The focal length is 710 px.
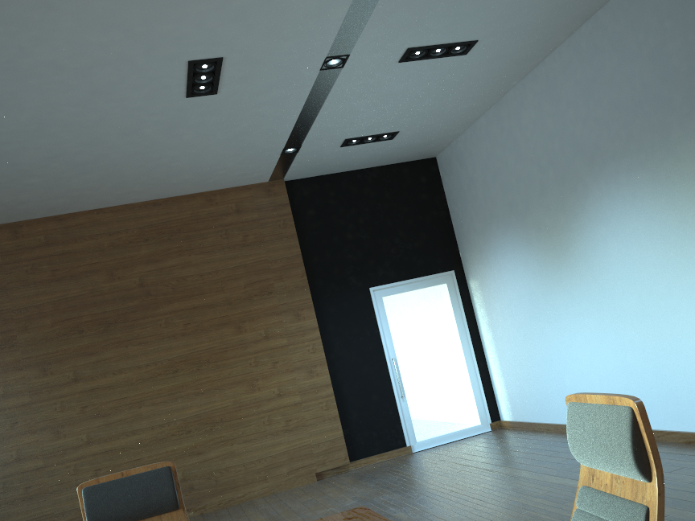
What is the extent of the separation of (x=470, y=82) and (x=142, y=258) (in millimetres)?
4204

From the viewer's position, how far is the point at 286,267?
8804mm

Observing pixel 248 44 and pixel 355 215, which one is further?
pixel 355 215

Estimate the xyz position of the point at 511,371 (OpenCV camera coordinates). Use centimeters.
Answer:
(203, 136, 869)

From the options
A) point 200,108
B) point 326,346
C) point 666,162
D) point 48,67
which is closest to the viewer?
point 48,67

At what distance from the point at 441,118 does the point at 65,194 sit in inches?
163

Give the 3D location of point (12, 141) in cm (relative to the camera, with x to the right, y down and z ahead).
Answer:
(-274, -97, 594)

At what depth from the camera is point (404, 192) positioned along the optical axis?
948 cm

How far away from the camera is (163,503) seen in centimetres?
287

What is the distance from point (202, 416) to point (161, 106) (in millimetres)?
3823

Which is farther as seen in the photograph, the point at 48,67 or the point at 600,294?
the point at 600,294

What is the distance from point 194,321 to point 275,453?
1.84 meters

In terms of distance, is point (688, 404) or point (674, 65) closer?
point (674, 65)

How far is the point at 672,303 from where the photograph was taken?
5832 millimetres

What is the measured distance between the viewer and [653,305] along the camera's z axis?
6.05m

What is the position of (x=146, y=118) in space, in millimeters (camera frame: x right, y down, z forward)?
(-1693, -1193, 6133)

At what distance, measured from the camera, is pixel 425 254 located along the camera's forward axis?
9.40 meters

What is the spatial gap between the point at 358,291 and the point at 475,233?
64.9 inches

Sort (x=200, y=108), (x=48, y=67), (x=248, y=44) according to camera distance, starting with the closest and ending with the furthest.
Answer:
(x=48, y=67) < (x=248, y=44) < (x=200, y=108)

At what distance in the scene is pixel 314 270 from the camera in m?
8.99

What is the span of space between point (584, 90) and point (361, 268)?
368 centimetres

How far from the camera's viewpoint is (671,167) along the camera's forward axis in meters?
5.60

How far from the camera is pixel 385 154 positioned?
900cm
